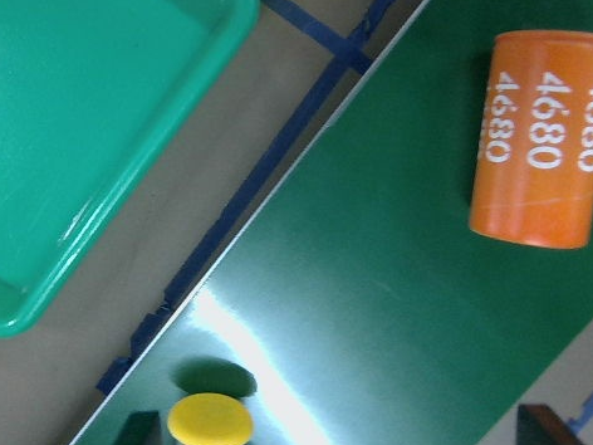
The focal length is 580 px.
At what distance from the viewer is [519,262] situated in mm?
268

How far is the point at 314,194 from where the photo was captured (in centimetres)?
26.7

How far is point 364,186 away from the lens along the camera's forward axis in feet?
0.871

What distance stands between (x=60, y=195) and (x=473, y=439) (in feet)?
0.842

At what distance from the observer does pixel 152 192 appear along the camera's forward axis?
1.105 feet

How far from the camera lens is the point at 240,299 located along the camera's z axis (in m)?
0.276

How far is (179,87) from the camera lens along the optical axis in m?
0.316

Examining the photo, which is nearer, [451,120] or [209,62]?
[451,120]

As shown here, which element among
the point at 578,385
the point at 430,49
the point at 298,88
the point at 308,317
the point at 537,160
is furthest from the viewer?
the point at 578,385

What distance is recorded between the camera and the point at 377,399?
11.09 inches

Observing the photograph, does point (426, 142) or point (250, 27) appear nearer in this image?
point (426, 142)

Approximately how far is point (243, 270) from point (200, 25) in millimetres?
141

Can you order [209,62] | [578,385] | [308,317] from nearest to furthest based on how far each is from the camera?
[308,317] → [209,62] → [578,385]

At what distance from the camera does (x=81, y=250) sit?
1.041 ft

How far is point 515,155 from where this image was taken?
22.9cm

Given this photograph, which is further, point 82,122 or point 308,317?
point 82,122

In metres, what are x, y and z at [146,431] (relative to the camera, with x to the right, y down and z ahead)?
(-0.034, 0.048, 0.134)

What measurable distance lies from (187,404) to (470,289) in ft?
0.464

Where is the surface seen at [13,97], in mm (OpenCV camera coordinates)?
(-160, -71, 328)

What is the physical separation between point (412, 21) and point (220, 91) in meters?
0.120

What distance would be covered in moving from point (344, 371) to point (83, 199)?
0.585 ft

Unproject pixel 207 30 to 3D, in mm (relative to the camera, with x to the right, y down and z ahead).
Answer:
(-49, -106, 319)

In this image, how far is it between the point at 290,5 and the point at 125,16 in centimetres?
9.2
